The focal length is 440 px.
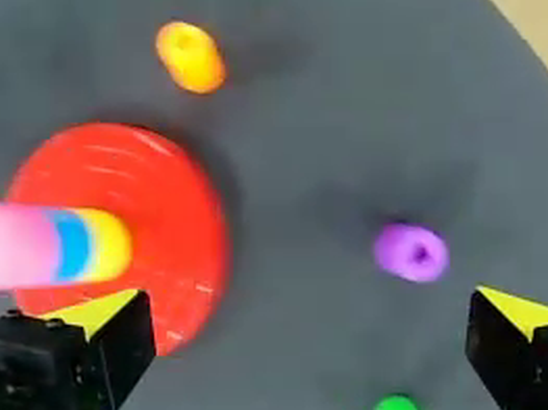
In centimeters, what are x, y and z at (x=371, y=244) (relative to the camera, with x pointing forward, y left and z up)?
(29.7, -6.6, -2.8)

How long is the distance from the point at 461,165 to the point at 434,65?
0.078m

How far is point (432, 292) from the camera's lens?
294mm

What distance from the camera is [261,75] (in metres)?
0.307

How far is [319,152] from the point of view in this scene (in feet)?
0.991

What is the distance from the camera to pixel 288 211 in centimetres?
30.2

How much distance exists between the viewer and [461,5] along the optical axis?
0.300 metres

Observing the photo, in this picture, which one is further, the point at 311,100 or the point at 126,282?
the point at 311,100

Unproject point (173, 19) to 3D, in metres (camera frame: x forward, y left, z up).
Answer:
(0.312, 0.080, 0.139)

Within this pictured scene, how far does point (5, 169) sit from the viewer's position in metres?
0.314

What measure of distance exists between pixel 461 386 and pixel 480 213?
132mm

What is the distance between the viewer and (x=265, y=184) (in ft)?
0.995

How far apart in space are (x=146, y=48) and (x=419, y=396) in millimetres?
329

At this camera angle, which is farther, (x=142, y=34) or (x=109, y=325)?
(x=142, y=34)

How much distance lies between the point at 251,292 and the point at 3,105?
25.5cm

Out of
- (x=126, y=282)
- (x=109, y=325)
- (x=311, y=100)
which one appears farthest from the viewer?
(x=311, y=100)

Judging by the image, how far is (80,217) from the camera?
23.7 cm

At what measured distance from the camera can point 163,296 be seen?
0.922 feet

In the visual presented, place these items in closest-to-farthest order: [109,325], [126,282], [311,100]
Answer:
[109,325] → [126,282] → [311,100]

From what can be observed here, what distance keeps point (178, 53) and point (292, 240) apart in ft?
0.475

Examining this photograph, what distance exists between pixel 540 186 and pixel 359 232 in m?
0.146

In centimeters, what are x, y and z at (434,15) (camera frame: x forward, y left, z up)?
(30.1, -12.2, 14.5)
